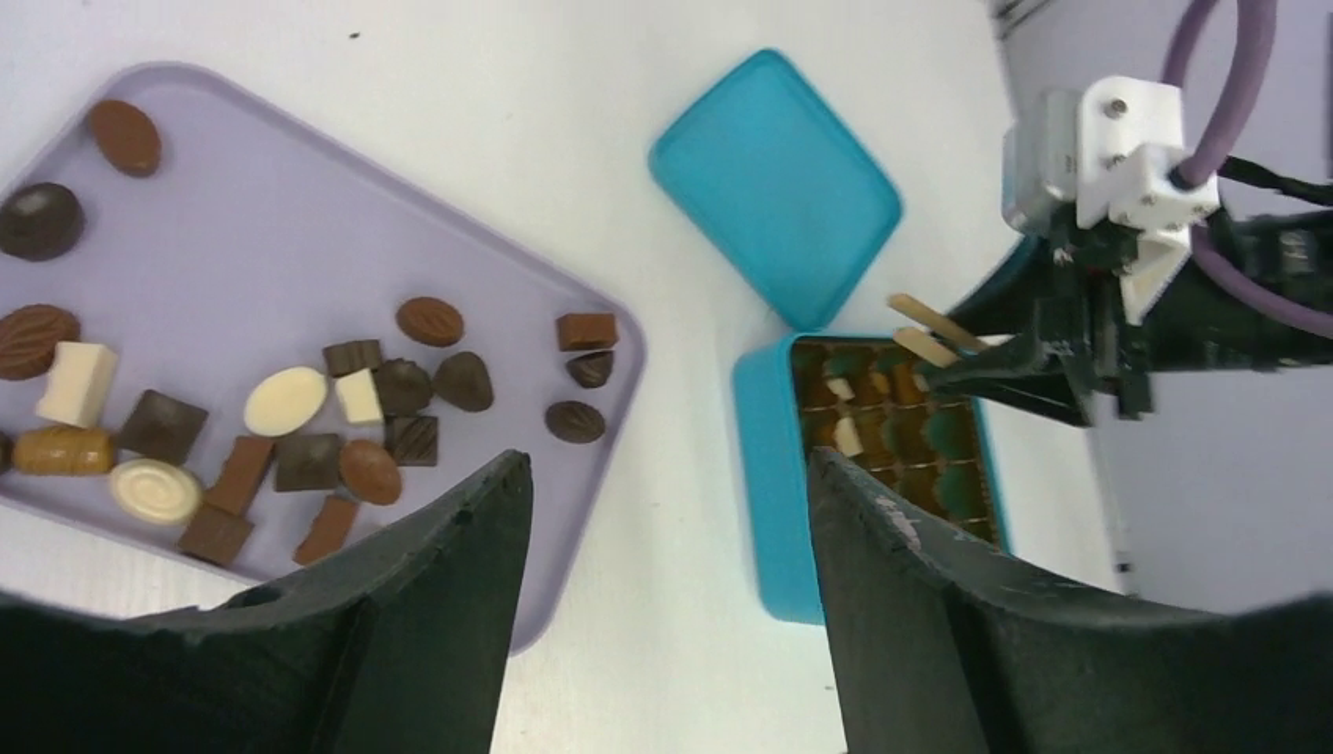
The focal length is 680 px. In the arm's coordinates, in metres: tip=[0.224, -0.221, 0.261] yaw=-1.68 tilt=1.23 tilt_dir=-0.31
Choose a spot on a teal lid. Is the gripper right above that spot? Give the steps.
Teal lid: at (761, 164)
Where the gripper would land: (443, 536)
Gap right in the image ≈ 0.212 m
Gap up in the image ≈ 0.290 m
Image right, in the arm's axes = (cos(yaw), sin(yaw)) = (cos(-1.68), sin(-1.68)) = (-0.109, -0.994)
Image up, in the arm's axes = (-sin(yaw), cos(yaw)) = (0.994, -0.109)
Move = gap right · image right + gap up · image up = 0.212 · (-0.109, -0.994) + 0.290 · (0.994, -0.109) = (0.265, -0.242) m
Target = tip + move = (0.224, -0.221) + (0.265, -0.242) = (0.489, -0.463) m
Length of the move = √(0.265² + (-0.242)²) = 0.359 m
Lined up (within 0.02 m)? 0.359 ≥ 0.02, so no
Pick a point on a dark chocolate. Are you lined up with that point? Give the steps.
Dark chocolate: at (164, 424)
Where the gripper would land: (443, 536)
Gap right in the image ≈ -0.126 m
Gap up in the image ≈ 0.042 m
Image right, in the arm's axes = (cos(yaw), sin(yaw)) = (cos(-1.68), sin(-1.68)) = (-0.109, -0.994)
Image up, in the arm's axes = (-sin(yaw), cos(yaw)) = (0.994, -0.109)
Move = gap right · image right + gap up · image up = -0.126 · (-0.109, -0.994) + 0.042 · (0.994, -0.109) = (0.055, 0.121) m
Target = tip + move = (0.224, -0.221) + (0.055, 0.121) = (0.279, -0.100) m
Length of the move = √(0.055² + 0.121²) = 0.133 m
Lined up (within 0.02 m)? 0.133 ≥ 0.02, so no
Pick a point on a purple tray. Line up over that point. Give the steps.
Purple tray: at (252, 258)
Where the gripper would land: (443, 536)
Gap right in the image ≈ -0.108 m
Gap up in the image ≈ 0.135 m
Image right, in the arm's axes = (cos(yaw), sin(yaw)) = (cos(-1.68), sin(-1.68)) = (-0.109, -0.994)
Image up, in the arm's axes = (-sin(yaw), cos(yaw)) = (0.994, -0.109)
Move = gap right · image right + gap up · image up = -0.108 · (-0.109, -0.994) + 0.135 · (0.994, -0.109) = (0.146, 0.093) m
Target = tip + move = (0.224, -0.221) + (0.146, 0.093) = (0.370, -0.128) m
Length of the move = √(0.146² + 0.093²) = 0.173 m
Lined up before the move (within 0.02 m)? 0.173 ≥ 0.02, so no
